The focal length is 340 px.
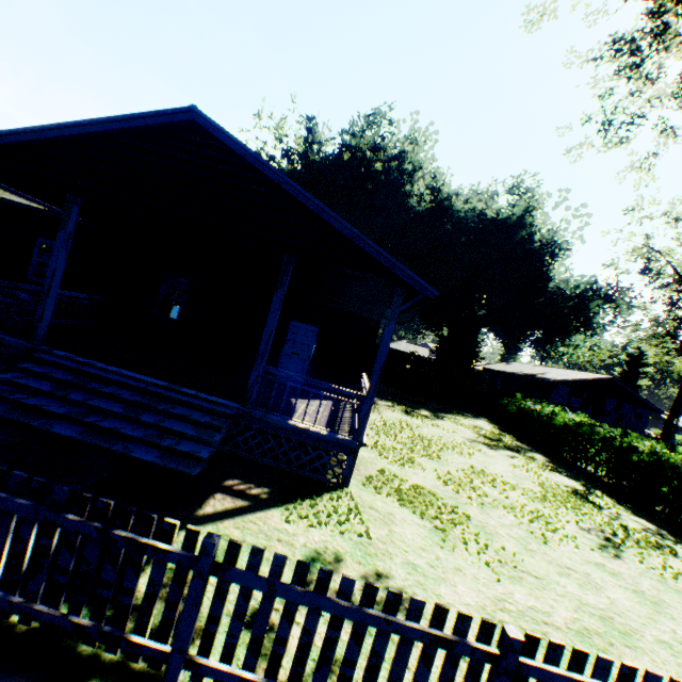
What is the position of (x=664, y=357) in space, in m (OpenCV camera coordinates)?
(64.43, 3.29, 67.94)

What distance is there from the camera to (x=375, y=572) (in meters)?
4.93

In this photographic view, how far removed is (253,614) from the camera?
12.1 ft

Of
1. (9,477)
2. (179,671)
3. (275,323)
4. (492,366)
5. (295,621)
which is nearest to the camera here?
(179,671)

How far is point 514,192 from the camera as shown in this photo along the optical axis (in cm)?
3728

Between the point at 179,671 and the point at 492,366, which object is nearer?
the point at 179,671

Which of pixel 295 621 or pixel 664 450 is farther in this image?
pixel 664 450

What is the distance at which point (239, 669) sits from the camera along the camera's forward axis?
2801mm

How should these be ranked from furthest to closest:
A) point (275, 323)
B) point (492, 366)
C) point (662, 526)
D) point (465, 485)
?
point (492, 366), point (662, 526), point (465, 485), point (275, 323)

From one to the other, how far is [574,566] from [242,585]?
287 inches

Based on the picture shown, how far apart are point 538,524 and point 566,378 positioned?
32716 mm

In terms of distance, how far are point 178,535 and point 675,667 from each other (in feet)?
23.3

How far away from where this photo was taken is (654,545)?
9141mm

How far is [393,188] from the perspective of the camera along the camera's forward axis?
42.2 meters

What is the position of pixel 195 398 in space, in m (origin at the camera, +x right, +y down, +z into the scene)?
(-3.12, 1.22, 7.32)

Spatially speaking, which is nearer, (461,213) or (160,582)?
(160,582)

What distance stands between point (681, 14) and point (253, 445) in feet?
47.7

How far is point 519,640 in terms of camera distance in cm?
263

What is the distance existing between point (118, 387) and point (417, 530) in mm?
6983

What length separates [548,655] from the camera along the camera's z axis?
2711mm

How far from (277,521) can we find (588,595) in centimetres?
557

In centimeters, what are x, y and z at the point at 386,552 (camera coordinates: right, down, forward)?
(73, 341, 549)

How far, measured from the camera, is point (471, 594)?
507 centimetres
